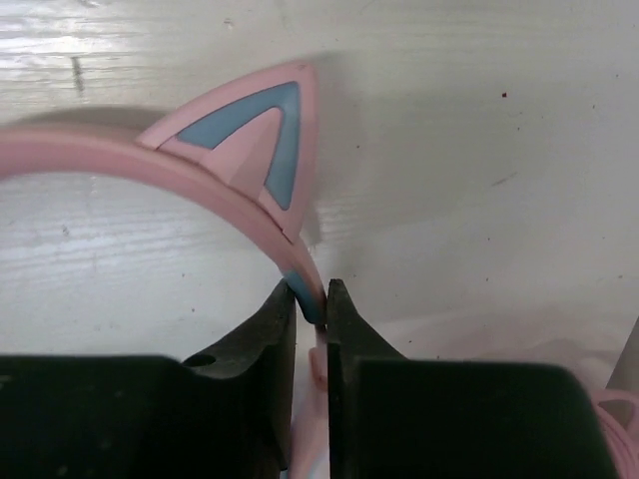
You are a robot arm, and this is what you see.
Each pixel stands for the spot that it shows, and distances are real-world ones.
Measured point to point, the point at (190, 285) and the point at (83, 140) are 0.070 m apart.
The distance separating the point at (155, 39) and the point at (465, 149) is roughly 0.116 m.
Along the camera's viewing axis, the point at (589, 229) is 0.189 m out.
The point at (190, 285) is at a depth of 0.160 m.
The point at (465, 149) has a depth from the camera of 0.156 m.
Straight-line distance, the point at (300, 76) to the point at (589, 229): 0.161 m.
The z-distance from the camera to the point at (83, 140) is 0.111 m.
